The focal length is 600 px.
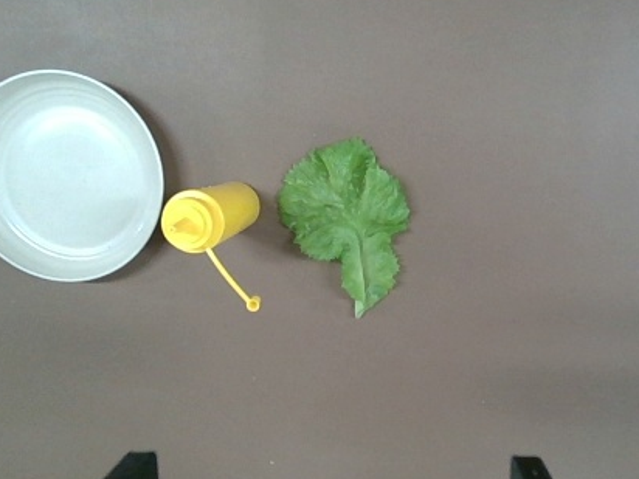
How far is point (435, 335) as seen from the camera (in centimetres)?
59.5

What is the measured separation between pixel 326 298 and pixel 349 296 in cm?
2.3

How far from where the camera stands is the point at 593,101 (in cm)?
54.2

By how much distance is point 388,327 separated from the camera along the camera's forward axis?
60.0cm

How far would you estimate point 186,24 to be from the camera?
1.889 ft

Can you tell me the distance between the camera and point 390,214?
56.4 centimetres

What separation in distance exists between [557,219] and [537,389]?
176mm

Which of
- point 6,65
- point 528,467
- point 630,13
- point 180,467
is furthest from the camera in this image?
point 180,467

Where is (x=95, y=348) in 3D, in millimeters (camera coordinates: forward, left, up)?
(639, 229, -112)

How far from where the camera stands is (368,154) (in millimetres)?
568

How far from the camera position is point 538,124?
55.1cm

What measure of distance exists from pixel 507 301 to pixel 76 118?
45.3cm

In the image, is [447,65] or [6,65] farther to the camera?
[6,65]

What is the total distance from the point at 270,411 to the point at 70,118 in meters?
0.349

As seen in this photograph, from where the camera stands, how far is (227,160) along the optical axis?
1.945 ft

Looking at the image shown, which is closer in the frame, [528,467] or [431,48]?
[528,467]

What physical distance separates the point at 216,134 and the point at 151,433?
32.1cm

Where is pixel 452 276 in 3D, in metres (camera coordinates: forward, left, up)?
(0.584, -0.132, -0.037)

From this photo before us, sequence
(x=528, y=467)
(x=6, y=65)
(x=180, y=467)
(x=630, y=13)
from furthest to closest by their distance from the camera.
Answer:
1. (x=180, y=467)
2. (x=6, y=65)
3. (x=630, y=13)
4. (x=528, y=467)

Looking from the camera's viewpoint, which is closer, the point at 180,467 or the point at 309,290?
the point at 309,290

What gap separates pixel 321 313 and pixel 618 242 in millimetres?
300

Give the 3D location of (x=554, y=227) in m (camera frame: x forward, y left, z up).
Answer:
(0.564, -0.228, 0.012)

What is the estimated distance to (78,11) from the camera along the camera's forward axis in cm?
58.6
